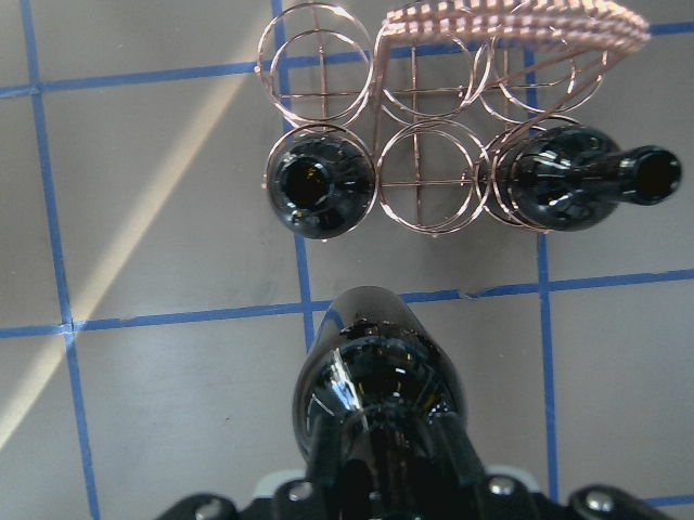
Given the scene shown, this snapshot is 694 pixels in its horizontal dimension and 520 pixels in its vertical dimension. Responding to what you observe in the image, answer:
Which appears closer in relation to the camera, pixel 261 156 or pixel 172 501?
pixel 261 156

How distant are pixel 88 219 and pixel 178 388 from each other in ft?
0.628

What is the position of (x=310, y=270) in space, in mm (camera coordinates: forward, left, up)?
(498, 42, -13)

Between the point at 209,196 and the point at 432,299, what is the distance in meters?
0.242

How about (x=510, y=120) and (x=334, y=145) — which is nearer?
(x=334, y=145)

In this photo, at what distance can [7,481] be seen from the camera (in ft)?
1.714

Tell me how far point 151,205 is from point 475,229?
320 millimetres

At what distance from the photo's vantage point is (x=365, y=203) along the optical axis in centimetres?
33.6

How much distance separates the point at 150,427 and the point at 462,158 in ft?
1.366

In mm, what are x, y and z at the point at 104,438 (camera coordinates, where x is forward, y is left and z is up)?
(517, 257, -188)

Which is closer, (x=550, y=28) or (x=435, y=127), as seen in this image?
(x=550, y=28)

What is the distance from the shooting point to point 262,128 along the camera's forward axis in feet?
1.590

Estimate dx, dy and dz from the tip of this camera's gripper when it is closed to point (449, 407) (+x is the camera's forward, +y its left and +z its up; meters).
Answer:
(0.027, -0.025, 0.004)

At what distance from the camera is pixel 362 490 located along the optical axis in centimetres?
12.1

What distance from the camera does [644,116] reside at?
1.573 feet

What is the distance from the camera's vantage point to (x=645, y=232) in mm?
490

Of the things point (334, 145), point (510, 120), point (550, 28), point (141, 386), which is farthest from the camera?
point (141, 386)

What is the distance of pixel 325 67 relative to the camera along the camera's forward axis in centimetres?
47.8

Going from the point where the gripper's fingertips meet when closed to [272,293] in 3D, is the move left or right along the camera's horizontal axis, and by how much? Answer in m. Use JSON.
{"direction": "left", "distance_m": 0.091}

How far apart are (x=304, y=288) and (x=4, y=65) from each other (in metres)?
0.362

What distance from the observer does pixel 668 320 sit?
49.8 cm

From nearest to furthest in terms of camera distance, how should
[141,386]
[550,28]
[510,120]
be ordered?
[550,28]
[510,120]
[141,386]

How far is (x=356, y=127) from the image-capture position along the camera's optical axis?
48.3 centimetres

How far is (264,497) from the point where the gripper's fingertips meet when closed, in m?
0.050

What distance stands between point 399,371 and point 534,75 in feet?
1.302

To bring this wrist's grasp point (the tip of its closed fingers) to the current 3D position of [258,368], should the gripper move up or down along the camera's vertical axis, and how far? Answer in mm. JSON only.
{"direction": "down", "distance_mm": 54}

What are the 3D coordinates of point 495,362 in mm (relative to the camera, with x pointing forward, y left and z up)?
(505, -142, -106)
